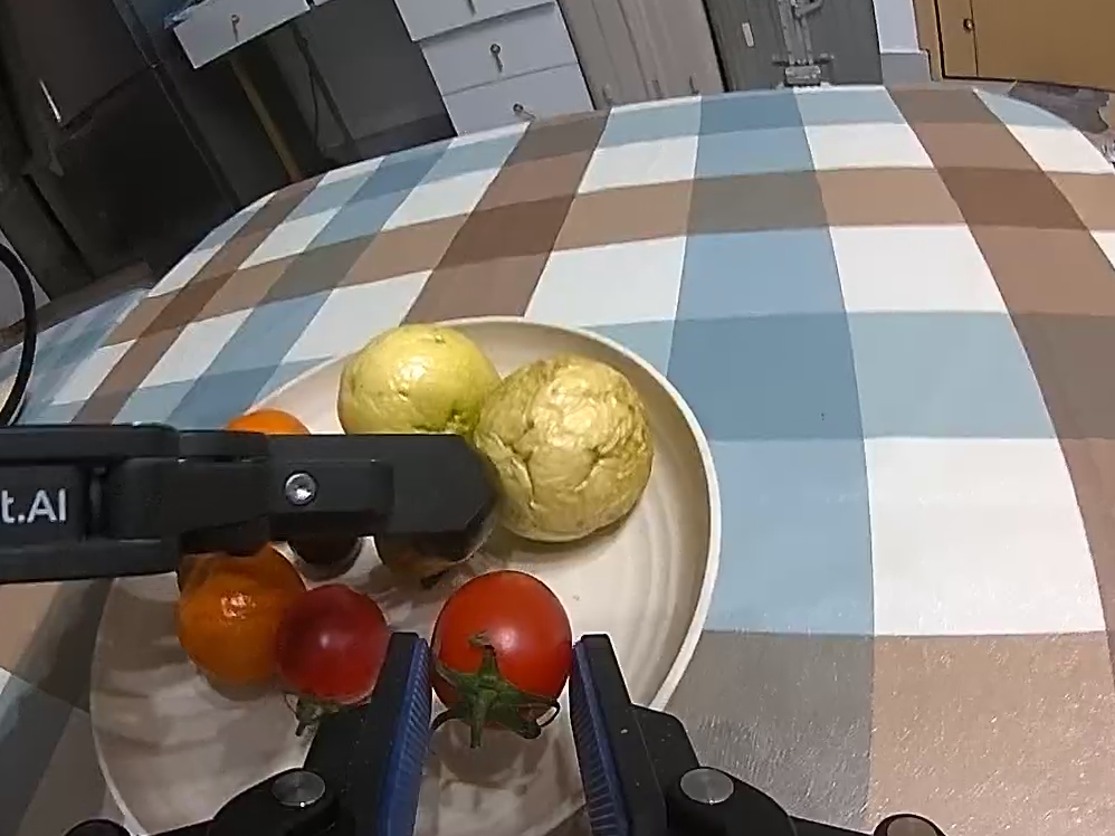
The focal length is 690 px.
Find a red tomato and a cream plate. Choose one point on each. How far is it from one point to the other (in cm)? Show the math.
Red tomato: at (505, 629), depth ~ 11.9 cm
Cream plate: at (182, 746), depth ~ 18.4 cm
Difference across the image ~ 11.1 cm
Depth difference = 18.4 - 11.9 = 6.5 cm
Straight-line distance = sqrt(difference across the image**2 + depth difference**2) = sqrt(11.1**2 + 6.5**2) = 12.9 cm
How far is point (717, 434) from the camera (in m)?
0.206
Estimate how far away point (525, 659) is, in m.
0.117
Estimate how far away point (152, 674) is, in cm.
20.1
